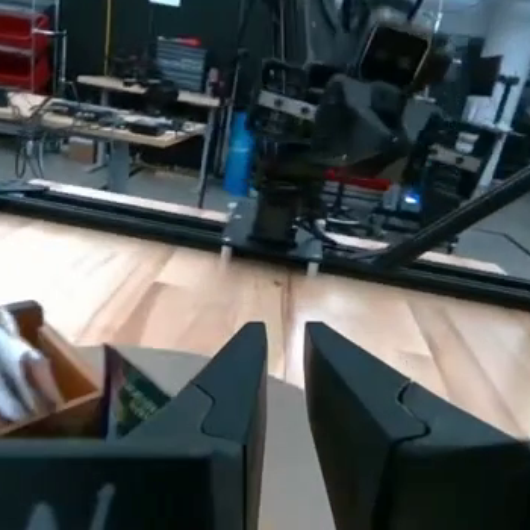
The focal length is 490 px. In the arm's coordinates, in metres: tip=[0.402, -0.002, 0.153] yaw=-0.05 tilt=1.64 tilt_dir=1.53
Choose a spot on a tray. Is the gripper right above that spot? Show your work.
Tray: at (77, 415)
Where the gripper would land: below the picture
Offset right in the picture ~ -0.074 m
Offset up in the picture ~ 0.109 m
Picture right, in the arm's axes = (cos(yaw), sin(yaw)) = (cos(-0.05), sin(-0.05)) = (0.999, -0.050)
Picture up, in the arm's axes = (-sin(yaw), cos(yaw)) = (0.050, 0.999)
Move = offset right * picture right + offset up * picture up = -0.074 * (0.999, -0.050) + 0.109 * (0.050, 0.999) = (-0.068, 0.113) m
Goal = tip + move = (0.402, -0.002) + (-0.068, 0.113) = (0.334, 0.111) m
Distance to move = sqrt((-0.068)**2 + 0.113**2) = 0.132 m
Lined up (within 0.02 m)? 0.132 >= 0.02, so no
